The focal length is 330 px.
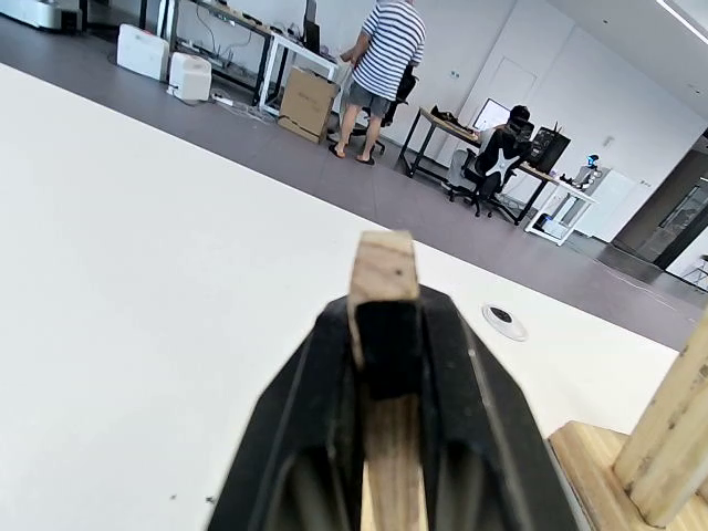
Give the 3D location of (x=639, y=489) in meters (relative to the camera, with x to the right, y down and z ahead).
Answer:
(0.193, 0.145, 0.233)

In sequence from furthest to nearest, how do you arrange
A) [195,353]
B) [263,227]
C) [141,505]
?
1. [263,227]
2. [195,353]
3. [141,505]

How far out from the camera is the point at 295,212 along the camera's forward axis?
455 mm

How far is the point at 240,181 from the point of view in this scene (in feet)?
1.51

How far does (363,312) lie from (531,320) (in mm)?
494

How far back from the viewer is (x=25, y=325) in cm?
19.1

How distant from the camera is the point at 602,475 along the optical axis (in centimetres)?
25.2

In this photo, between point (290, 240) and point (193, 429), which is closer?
point (193, 429)

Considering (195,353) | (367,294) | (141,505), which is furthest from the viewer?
(195,353)

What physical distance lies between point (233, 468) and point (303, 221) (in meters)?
0.41

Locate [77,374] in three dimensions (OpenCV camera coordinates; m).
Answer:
(-0.158, 0.050, 0.183)

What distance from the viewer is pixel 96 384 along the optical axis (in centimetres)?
18.3

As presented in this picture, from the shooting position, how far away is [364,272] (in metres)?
0.07

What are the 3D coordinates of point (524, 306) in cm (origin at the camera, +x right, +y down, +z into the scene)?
(24.8, 3.7, 52.4)

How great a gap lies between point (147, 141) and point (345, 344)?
0.51 m

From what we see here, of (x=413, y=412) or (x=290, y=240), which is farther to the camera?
(x=290, y=240)

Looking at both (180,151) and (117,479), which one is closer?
(117,479)

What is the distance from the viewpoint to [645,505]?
0.23m

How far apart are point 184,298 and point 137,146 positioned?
282 millimetres

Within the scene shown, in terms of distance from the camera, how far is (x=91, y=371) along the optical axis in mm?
187

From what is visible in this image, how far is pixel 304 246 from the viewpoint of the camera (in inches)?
15.55

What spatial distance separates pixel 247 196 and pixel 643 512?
19.25 inches

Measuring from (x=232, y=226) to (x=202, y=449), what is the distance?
248 mm
